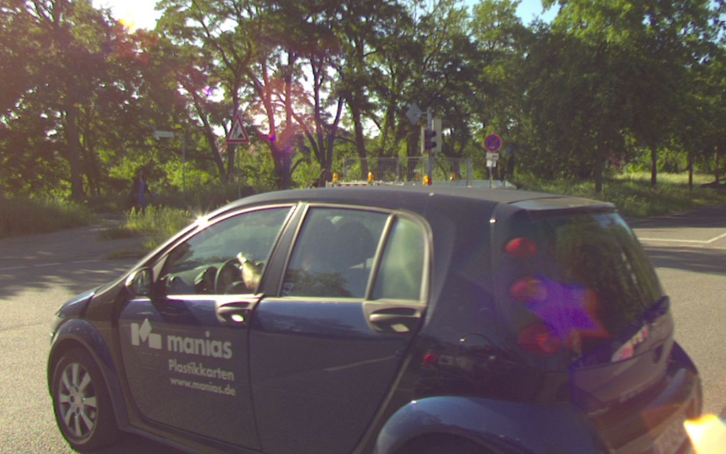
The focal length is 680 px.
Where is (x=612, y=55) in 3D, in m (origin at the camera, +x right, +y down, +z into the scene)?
(9.87, -6.64, 27.00)

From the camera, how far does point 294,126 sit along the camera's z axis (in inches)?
1653

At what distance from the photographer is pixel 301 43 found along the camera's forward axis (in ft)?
112

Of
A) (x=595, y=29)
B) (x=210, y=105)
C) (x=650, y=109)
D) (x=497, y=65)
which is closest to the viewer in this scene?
(x=595, y=29)

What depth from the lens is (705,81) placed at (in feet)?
120

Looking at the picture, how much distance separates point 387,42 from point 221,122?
459 inches

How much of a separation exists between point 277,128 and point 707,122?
24.6 meters

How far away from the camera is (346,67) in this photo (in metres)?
47.2

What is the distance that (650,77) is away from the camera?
26449mm

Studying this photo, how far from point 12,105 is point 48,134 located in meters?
14.5

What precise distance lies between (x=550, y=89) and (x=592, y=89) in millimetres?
1925

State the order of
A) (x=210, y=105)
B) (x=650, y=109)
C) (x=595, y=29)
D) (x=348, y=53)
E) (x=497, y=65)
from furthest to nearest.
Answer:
(x=497, y=65) > (x=348, y=53) > (x=210, y=105) > (x=650, y=109) > (x=595, y=29)

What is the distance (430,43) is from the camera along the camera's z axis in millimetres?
42176

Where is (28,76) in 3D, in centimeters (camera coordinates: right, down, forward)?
(-1450, -633, 2849)

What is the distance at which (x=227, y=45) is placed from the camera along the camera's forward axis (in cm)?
3999

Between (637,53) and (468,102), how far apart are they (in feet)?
42.0

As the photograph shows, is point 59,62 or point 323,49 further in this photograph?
point 323,49

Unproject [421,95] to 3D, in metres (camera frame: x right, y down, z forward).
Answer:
(3.38, -7.44, 39.17)

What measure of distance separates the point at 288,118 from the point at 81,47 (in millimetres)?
13785

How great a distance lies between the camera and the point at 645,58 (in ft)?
95.4

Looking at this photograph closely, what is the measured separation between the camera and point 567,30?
3049 cm

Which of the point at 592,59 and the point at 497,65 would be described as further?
the point at 497,65

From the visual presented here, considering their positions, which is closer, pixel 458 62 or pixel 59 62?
pixel 59 62
